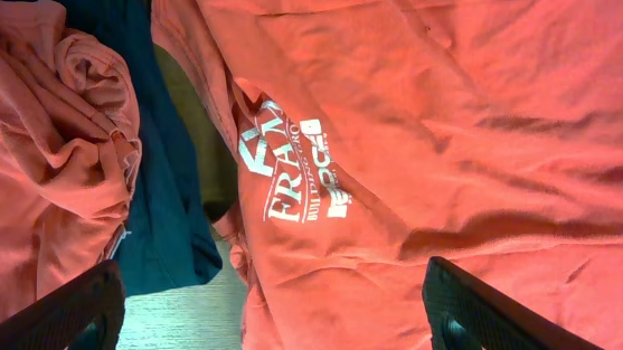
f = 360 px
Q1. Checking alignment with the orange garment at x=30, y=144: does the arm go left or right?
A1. I'm going with left.

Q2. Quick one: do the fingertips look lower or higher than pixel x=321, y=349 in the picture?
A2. In the picture, the fingertips appear higher than pixel x=321, y=349.

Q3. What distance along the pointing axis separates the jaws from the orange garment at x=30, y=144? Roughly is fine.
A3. I'd say 11 centimeters.

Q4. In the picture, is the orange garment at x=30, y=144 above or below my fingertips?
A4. In the picture, the orange garment at x=30, y=144 is above the fingertips.

